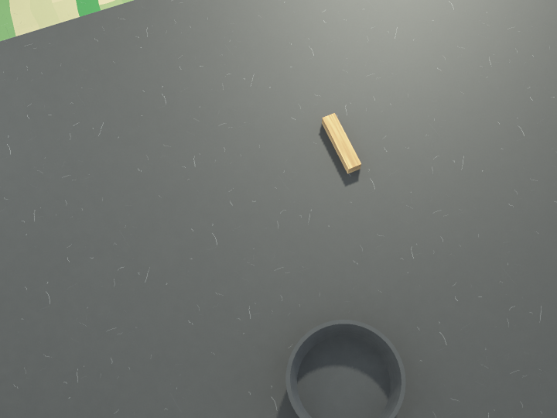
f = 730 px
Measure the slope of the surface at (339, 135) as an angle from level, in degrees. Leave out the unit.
0
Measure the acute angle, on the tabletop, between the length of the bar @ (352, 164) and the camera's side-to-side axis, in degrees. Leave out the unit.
67
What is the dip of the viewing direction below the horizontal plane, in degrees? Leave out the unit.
69
